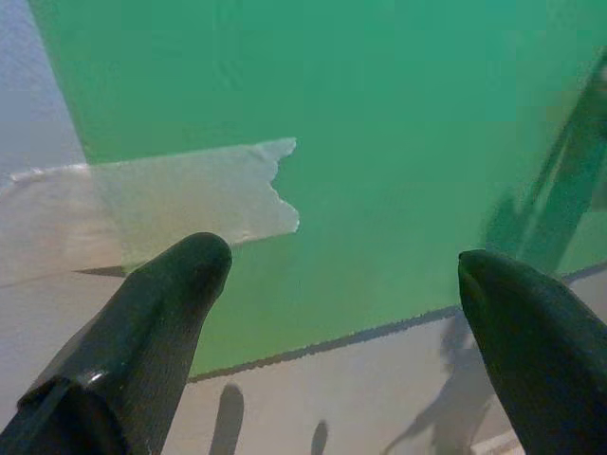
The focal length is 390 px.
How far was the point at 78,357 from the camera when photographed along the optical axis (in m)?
0.059

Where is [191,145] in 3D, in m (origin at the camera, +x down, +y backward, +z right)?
(-0.031, -0.140, -0.042)

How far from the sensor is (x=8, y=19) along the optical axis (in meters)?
0.102

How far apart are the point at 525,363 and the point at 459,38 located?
0.455 ft

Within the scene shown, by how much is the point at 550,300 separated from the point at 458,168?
0.492 ft

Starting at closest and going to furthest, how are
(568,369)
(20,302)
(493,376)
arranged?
(568,369)
(493,376)
(20,302)

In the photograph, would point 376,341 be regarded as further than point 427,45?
Yes

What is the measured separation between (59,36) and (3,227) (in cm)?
7.0

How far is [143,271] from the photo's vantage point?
0.077 meters

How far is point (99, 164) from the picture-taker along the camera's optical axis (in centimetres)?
13.2

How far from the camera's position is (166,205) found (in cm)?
15.1

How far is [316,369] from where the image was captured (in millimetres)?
288

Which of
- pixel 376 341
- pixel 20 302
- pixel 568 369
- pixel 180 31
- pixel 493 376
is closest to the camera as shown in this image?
pixel 568 369

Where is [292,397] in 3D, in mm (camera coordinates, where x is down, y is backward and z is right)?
(130, -301, -12)

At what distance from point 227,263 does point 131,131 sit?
64mm

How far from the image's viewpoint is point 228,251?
10.2cm

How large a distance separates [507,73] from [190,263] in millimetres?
179

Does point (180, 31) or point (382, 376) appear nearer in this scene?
point (180, 31)

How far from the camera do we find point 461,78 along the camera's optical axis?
0.173m

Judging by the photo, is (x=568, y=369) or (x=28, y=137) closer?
(x=568, y=369)

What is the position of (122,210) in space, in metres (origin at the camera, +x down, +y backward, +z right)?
(-0.007, -0.146, -0.070)

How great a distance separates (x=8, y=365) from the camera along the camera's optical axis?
171 millimetres

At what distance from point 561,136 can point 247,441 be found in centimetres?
31.6
